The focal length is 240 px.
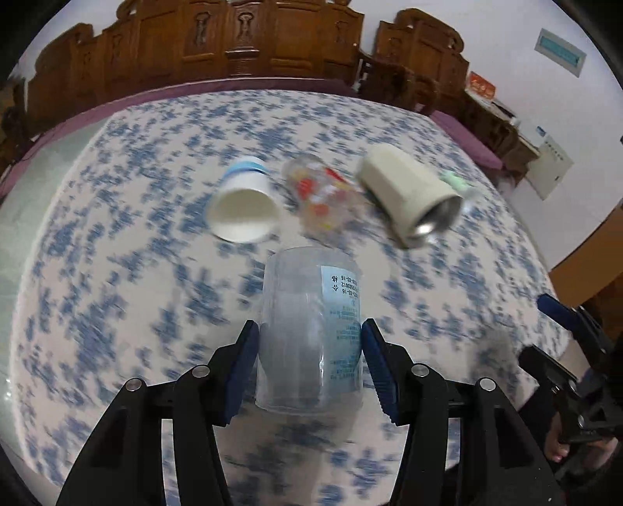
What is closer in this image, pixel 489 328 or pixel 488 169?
pixel 489 328

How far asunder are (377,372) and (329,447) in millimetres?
128

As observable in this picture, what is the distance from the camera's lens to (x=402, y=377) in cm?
7.4

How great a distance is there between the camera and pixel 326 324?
0.343 feet

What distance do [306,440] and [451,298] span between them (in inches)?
8.97

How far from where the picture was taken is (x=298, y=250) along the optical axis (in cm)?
12.1

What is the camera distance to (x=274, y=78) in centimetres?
87.8

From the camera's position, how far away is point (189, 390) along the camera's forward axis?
0.064m

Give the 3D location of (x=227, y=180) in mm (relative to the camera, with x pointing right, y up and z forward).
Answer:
(-83, 83, 215)

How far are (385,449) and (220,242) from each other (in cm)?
26.4

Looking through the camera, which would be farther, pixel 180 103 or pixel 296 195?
pixel 180 103

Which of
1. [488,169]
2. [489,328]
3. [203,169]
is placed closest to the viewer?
[489,328]

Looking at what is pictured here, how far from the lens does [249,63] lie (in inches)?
32.81

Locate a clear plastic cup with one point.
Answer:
[312,331]

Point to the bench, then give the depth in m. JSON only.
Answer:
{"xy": [117, 273], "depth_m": 0.197}

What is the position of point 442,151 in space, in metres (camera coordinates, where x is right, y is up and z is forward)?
(0.335, 0.291, 0.497)

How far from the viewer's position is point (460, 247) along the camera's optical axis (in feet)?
1.021

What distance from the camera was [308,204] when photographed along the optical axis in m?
0.242

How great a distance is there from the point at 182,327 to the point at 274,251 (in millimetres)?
122
